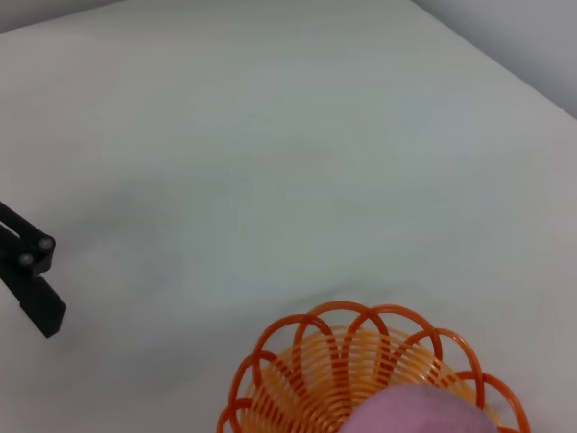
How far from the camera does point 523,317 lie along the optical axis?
0.322m

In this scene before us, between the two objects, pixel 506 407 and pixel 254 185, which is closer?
pixel 506 407

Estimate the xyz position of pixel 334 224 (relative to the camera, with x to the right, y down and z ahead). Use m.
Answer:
(0.030, 0.005, 0.382)

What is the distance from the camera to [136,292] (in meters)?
0.356

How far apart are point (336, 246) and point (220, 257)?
0.244ft

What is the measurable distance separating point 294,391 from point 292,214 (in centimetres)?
14.0

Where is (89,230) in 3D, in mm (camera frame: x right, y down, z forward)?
(-134, 10, 396)

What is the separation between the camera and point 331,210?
1.286 feet

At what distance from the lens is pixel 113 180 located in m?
0.430

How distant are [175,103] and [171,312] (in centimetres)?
21.9

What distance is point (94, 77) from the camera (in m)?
0.535

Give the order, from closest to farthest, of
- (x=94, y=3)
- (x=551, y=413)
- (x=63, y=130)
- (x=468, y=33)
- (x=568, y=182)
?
1. (x=551, y=413)
2. (x=568, y=182)
3. (x=63, y=130)
4. (x=468, y=33)
5. (x=94, y=3)

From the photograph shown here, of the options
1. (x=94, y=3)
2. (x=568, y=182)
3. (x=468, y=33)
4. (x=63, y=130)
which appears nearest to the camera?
(x=568, y=182)

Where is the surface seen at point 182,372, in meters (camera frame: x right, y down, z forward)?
(-0.057, 0.084, 0.315)

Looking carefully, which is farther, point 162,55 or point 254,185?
point 162,55

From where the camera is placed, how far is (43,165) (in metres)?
0.450

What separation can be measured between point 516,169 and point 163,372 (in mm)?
270

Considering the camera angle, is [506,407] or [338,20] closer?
[506,407]

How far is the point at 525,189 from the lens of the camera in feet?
1.285

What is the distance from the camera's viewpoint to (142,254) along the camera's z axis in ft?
1.237

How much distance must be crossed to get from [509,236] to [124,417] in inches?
9.74

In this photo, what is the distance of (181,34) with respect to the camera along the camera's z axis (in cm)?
58.0

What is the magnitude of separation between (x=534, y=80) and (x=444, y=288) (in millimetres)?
244
